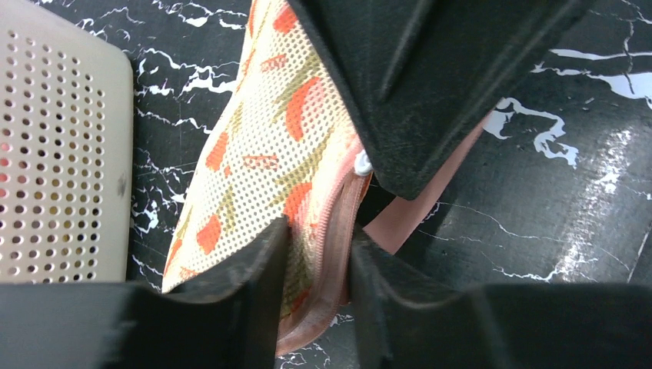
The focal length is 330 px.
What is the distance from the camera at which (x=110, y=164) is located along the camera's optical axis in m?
0.281

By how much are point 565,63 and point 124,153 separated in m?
0.327

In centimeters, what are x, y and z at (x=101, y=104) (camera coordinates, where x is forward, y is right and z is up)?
(28.2, -18.7, 7.2)

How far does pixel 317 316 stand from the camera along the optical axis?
137 mm

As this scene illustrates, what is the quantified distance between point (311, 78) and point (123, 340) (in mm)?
136

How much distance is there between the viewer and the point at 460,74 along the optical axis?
74 millimetres

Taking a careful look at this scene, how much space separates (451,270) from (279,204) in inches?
4.11

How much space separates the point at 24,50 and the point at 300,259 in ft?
0.845

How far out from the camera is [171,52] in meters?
0.306

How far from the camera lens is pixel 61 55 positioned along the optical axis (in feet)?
0.847

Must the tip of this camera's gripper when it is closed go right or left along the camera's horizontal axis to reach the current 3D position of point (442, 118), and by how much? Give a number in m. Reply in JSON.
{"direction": "right", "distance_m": 0.033}

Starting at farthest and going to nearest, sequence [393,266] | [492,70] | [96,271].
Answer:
[96,271] → [393,266] → [492,70]

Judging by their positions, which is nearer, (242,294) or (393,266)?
(242,294)

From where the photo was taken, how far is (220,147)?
0.178m

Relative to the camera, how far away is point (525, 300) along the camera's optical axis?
0.032 meters

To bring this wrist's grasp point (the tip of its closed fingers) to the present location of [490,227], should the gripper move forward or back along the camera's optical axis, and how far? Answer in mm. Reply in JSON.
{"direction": "forward", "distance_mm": 28}

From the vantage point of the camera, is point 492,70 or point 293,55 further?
point 293,55

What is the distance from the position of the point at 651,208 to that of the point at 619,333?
17.2 cm

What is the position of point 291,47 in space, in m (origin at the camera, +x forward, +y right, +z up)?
(0.159, -0.014, 0.067)

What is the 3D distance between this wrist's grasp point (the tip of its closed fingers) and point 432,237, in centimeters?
7.9

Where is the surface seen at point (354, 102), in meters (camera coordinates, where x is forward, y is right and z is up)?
(0.091, 0.009, 0.023)

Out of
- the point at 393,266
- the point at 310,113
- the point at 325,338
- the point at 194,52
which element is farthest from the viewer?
the point at 194,52

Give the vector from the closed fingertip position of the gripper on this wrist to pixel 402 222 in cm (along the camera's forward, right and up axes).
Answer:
(2.6, 4.5, 0.0)

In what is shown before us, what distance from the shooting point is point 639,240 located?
0.151 meters

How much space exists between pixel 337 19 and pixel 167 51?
28.7cm

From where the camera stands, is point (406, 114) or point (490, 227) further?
point (490, 227)

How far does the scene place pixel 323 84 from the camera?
0.146 m
